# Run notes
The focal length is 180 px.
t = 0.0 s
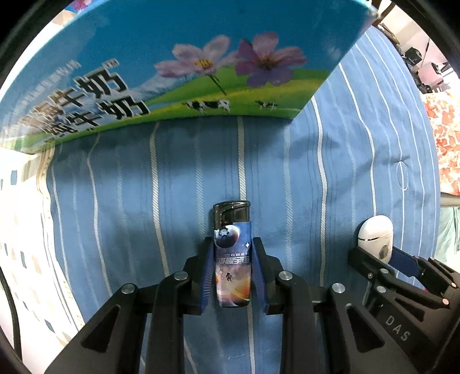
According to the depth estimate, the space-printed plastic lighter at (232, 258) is 4.4 in from the camera.
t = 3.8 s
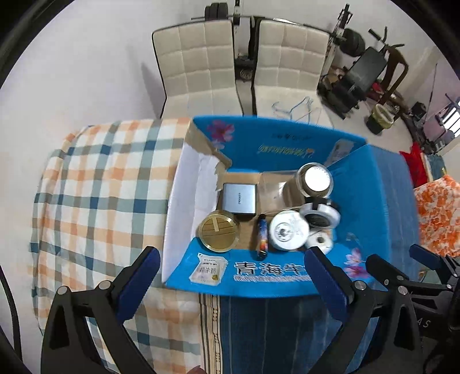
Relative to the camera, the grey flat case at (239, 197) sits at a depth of 11.7 in.
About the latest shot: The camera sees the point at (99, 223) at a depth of 12.6 in.
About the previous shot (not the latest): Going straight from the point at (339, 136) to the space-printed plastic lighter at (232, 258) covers 5.5 in.
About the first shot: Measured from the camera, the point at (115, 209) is 5.1 in away.
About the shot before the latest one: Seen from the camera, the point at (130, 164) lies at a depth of 5.1 in.
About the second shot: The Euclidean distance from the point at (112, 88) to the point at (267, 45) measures 29.7 in.
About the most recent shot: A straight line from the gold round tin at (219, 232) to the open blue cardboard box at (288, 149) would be 7.3 in long.
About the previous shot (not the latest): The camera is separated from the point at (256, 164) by 5.1 in.
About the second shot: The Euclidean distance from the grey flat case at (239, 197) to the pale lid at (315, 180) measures 5.3 in.
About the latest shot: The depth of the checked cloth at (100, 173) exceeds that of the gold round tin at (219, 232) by 3.3 in.
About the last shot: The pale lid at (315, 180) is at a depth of 10.9 in.
